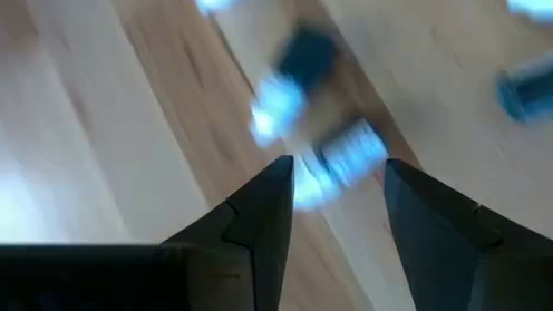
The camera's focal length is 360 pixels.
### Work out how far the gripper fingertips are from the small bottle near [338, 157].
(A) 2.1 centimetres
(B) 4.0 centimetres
A

